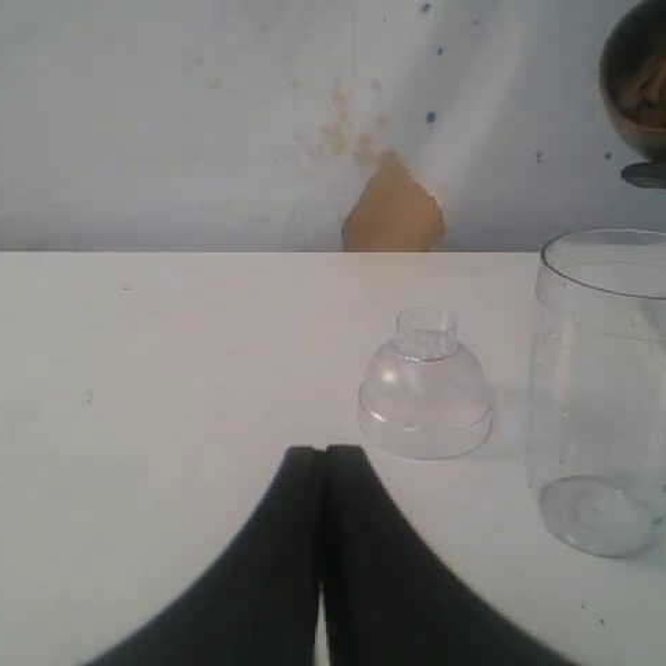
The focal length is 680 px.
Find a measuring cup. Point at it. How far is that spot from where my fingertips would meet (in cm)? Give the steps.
Where the fingertips would meet: pixel (322, 484), depth ≈ 12.0 cm
Measuring cup: pixel (637, 305), depth ≈ 23.6 cm
Ahead = object depth - fingertip depth = 23.6 - 12.0 = 11.6 cm
Right of the fingertips ≈ 11.0 cm
Down from the fingertips ≈ -3.1 cm
Total distance = √(ahead² + right² + down²) = √(11.6² + 11.0² + (-3.1)²) = 16.3 cm
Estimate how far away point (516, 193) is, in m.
0.59
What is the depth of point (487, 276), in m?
0.55
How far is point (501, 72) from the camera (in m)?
0.54
